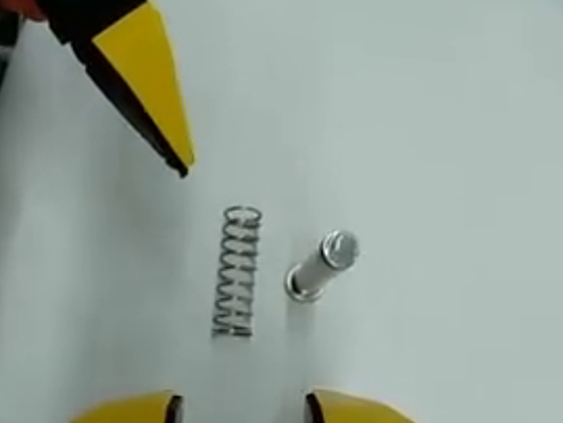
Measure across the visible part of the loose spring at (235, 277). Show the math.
Actual span ~ 5.6 cm
Edges: (231, 336), (241, 205)
Span in the image = sqrt((241 - 231)**2 + (336 - 205)**2) = 131 px
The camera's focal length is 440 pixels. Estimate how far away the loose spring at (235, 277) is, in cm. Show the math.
Distance = focal length * actual span / span in the image = 440 * 5.6 / 131 = 18.8 cm
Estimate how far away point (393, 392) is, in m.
0.17
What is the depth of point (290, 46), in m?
0.23
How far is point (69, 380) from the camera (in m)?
0.17
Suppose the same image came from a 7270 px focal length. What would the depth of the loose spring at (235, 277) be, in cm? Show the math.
Distance = focal length * actual span / span in the image = 7270 * 5.6 / 131 = 310.8 cm
